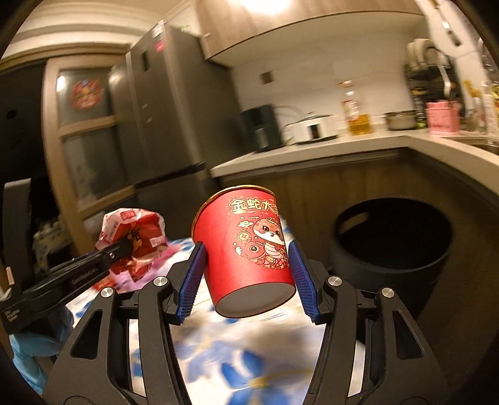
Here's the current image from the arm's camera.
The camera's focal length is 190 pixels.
What's the minimum gripper opening that fits around the red cup?
=> Around 5.0 cm
In the actual world, the black trash bin at pixel (394,242) is how far from the red cup at pixel (248,276)?
=> Around 39.4 cm
The black trash bin and the red cup: which of them is farther from the lens?
=> The black trash bin
